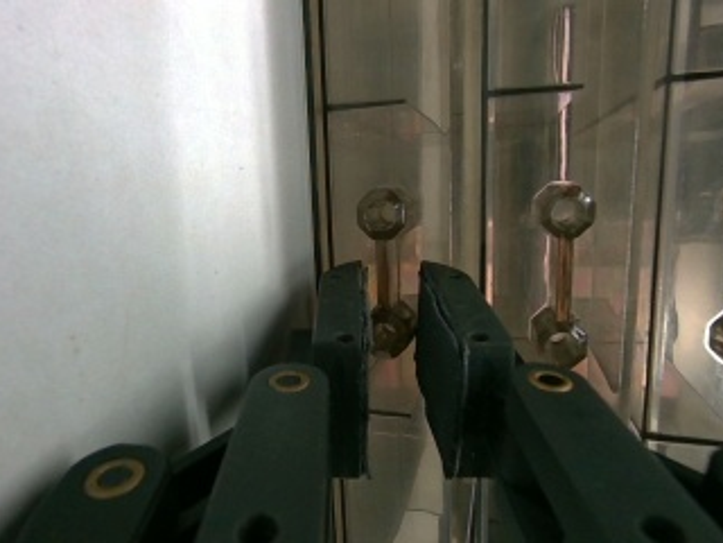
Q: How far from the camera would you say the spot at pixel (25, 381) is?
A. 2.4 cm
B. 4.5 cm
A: B
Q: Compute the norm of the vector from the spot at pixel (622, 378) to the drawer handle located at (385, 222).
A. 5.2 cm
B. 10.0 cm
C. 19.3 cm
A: A
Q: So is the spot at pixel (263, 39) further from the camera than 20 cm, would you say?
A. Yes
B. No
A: B
